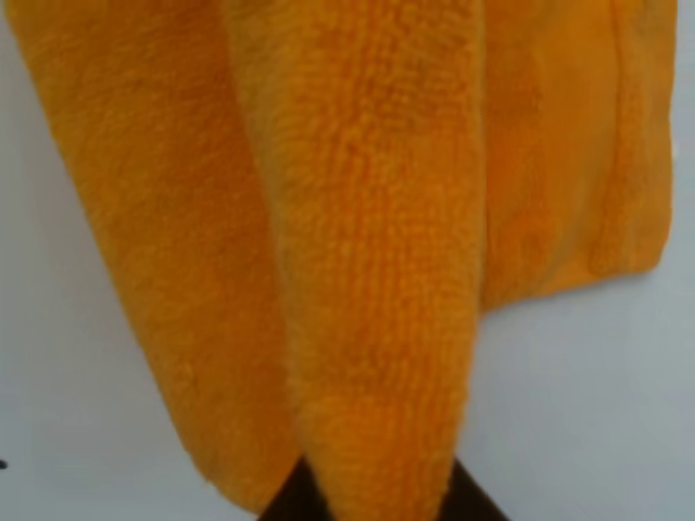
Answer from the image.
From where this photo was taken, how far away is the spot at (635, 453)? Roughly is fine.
0.32m

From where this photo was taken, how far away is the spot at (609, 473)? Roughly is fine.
0.31m

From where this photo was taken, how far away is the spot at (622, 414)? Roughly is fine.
0.30m

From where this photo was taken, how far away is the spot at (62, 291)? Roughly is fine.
0.19m

